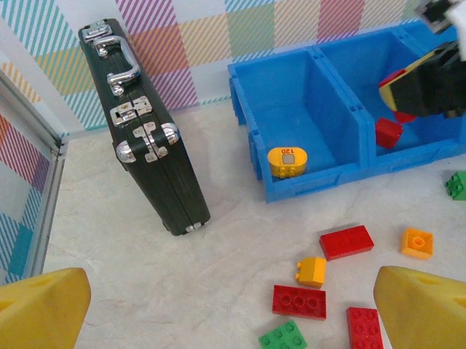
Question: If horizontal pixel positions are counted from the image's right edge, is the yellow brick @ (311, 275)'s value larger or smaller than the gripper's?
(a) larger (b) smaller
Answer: (b)

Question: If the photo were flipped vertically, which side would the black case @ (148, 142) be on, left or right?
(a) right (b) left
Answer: (b)

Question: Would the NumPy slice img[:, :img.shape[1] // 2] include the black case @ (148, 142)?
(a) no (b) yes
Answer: (b)

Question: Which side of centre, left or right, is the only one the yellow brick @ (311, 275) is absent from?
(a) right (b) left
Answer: (b)

